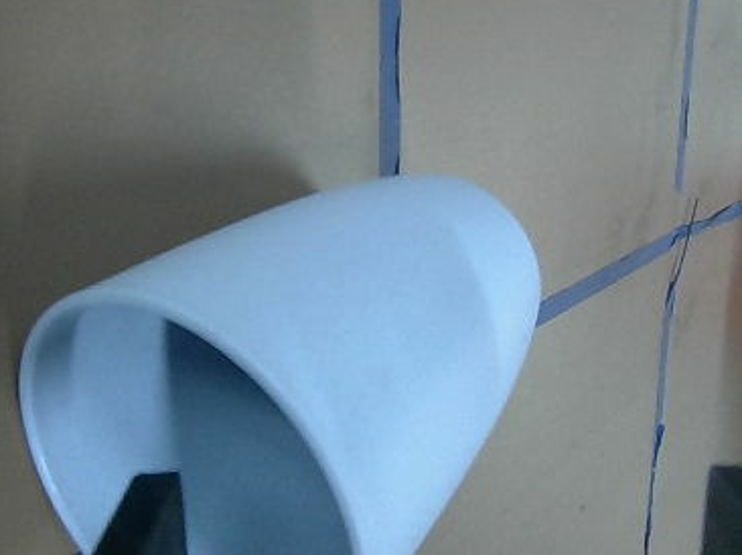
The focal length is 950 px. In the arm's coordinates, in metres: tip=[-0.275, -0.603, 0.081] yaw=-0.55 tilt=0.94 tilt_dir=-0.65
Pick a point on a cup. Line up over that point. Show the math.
Cup: pixel (313, 361)
Where the gripper would land: (404, 477)
Error right in the image ≈ -0.012 m
Error up in the image ≈ 0.023 m
Image right, in the arm's axes = (cos(yaw), sin(yaw)) = (cos(-0.55), sin(-0.55)) = (0.853, -0.523)
Image up, in the arm's axes = (-sin(yaw), cos(yaw)) = (0.523, 0.853)
Move = error right · image right + error up · image up = -0.012 · (0.853, -0.523) + 0.023 · (0.523, 0.853) = (0.002, 0.026) m
New position = tip + move = (-0.275, -0.603) + (0.002, 0.026) = (-0.273, -0.577) m
Length of the move = √(0.002² + 0.026²) = 0.026 m
Lined up already (within 0.02 m)? 0.026 ≥ 0.02, so no
